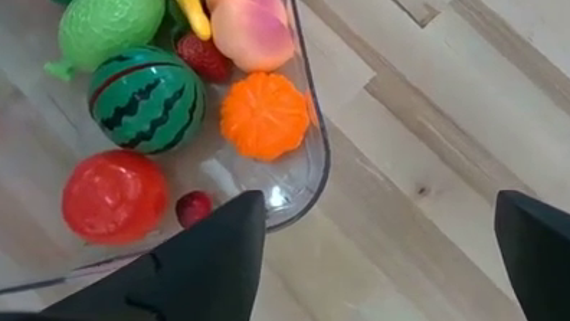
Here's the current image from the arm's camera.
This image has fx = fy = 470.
Which way, right or left in the camera's view, would the green striped melon ball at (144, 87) move if kicked on the side turned away from the peach-pink fruit at (254, 39)?
=> right
To make the green striped melon ball's bounding box enclose the peach-pink fruit at (254, 39) as well, do you extend it on the right or left side?
=> right
Which word, left or right, makes 'the orange ridged fruit at (267, 108) is not to the ___ of the gripper' false from the camera's view?
=> left
In standard image coordinates, where y grows downward, which of the peach-pink fruit at (254, 39) or the orange ridged fruit at (267, 108) has the smaller y value?
=> the peach-pink fruit
